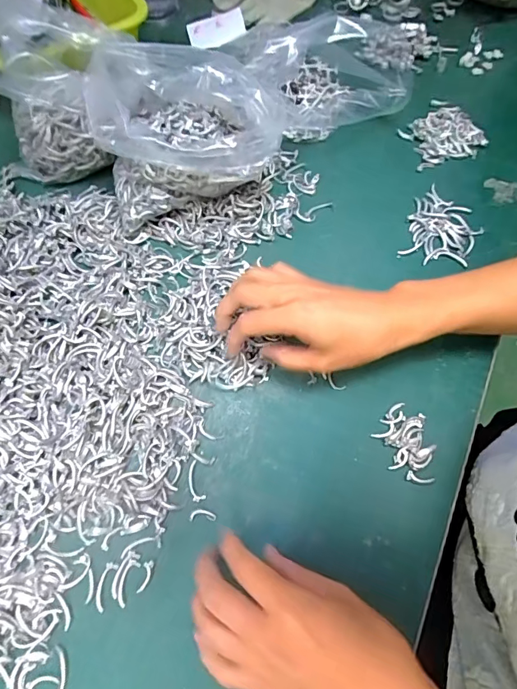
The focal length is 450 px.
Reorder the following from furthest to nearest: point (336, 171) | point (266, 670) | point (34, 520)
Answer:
point (336, 171) → point (34, 520) → point (266, 670)

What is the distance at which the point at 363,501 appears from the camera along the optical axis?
329 millimetres

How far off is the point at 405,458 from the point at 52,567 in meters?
0.266

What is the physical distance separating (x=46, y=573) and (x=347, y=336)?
0.265 metres

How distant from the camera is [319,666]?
221 mm

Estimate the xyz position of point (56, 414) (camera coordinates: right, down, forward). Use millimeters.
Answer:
(-162, 57, 358)

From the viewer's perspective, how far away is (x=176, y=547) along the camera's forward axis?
1.035 feet

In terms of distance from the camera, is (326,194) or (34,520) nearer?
(34,520)

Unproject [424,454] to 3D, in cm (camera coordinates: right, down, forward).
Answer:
(12.5, 8.3, 33.6)

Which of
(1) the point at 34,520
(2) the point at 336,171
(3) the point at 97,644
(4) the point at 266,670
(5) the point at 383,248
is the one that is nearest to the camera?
(4) the point at 266,670

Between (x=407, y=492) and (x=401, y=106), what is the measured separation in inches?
15.76

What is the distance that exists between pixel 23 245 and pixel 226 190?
200 millimetres

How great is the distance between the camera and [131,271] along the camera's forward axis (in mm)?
419

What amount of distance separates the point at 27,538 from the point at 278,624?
0.644 feet

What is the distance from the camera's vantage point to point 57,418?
357mm

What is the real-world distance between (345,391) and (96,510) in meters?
0.210

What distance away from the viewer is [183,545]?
316 millimetres

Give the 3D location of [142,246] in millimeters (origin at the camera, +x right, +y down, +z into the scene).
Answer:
(-114, -96, 436)

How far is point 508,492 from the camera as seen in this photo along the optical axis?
0.894ft

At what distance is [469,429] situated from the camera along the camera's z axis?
347 mm

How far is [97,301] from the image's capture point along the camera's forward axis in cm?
39.7

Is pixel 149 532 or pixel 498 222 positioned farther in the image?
pixel 498 222

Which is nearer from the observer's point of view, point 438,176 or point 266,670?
point 266,670
